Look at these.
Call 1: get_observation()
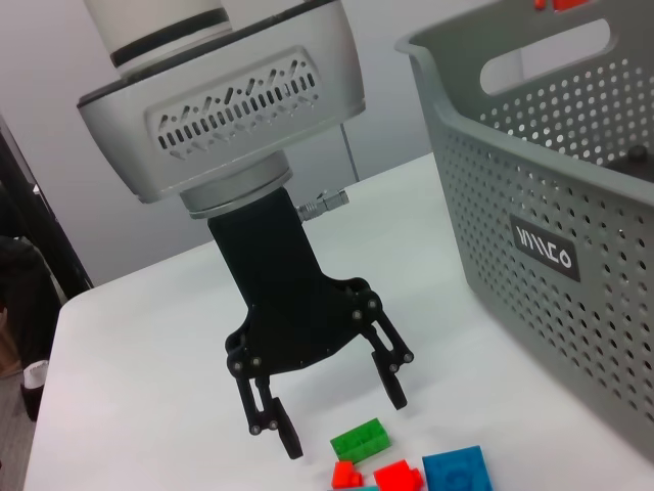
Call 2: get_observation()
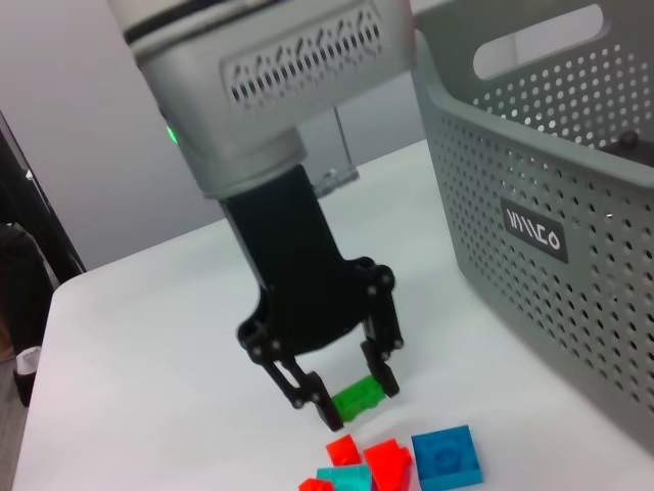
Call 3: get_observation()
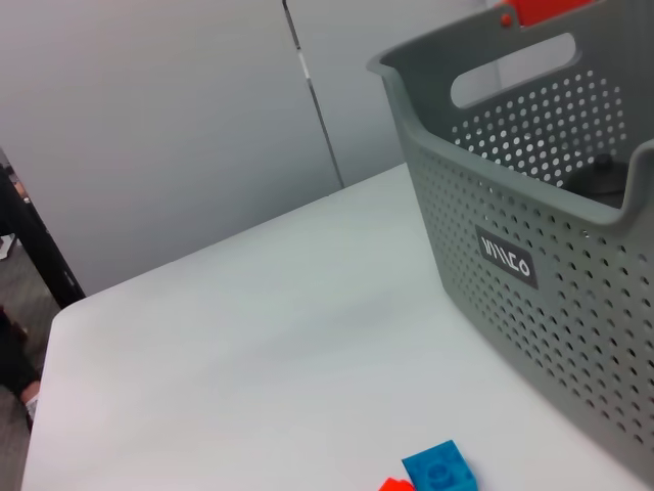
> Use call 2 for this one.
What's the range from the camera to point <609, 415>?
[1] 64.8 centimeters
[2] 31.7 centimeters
[2] 31.7 centimeters
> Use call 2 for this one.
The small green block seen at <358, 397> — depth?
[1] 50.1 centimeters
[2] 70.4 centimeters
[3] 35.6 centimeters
[3] 35.6 centimeters
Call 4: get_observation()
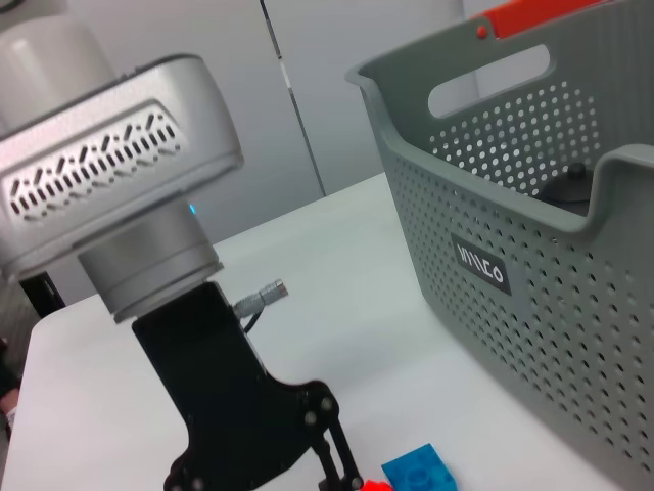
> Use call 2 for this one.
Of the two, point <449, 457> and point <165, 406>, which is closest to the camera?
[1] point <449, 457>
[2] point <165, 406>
[1] point <449, 457>
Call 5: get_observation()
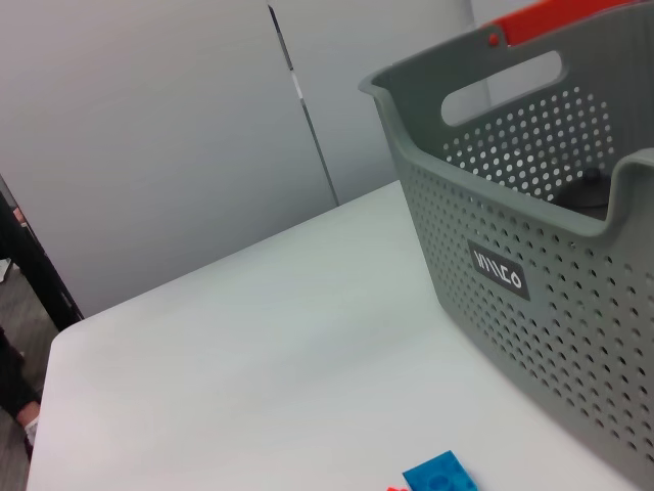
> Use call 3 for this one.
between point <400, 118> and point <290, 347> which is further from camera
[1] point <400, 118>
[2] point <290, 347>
[2] point <290, 347>
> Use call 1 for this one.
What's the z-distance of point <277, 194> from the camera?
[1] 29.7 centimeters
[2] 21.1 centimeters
[1] 29.7 centimeters
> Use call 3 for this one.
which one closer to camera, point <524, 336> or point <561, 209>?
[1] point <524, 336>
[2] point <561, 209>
[2] point <561, 209>
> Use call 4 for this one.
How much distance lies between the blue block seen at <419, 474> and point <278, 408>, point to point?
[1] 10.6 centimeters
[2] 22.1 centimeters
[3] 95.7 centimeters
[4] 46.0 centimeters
[1] 10.6 centimeters
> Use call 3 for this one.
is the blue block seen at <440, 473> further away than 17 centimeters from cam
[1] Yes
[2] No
[1] Yes
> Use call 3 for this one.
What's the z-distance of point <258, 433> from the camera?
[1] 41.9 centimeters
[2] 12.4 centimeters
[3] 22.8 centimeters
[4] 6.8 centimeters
[1] 41.9 centimeters
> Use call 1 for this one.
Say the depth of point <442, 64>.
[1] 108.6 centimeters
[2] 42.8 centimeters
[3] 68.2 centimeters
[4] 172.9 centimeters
[2] 42.8 centimeters
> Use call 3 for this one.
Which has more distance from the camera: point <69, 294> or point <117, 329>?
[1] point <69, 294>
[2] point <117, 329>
[1] point <69, 294>
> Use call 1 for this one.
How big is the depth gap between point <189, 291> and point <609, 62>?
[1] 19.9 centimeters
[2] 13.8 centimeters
[2] 13.8 centimeters
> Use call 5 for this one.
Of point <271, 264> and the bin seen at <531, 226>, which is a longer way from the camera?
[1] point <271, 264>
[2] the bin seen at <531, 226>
[1] point <271, 264>
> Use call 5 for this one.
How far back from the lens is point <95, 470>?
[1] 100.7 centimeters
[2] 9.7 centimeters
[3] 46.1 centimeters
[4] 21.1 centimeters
[3] 46.1 centimeters
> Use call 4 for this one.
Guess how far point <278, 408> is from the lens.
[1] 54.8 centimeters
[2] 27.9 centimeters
[2] 27.9 centimeters
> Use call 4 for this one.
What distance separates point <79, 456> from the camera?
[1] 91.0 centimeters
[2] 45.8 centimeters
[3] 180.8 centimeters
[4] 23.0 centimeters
[2] 45.8 centimeters
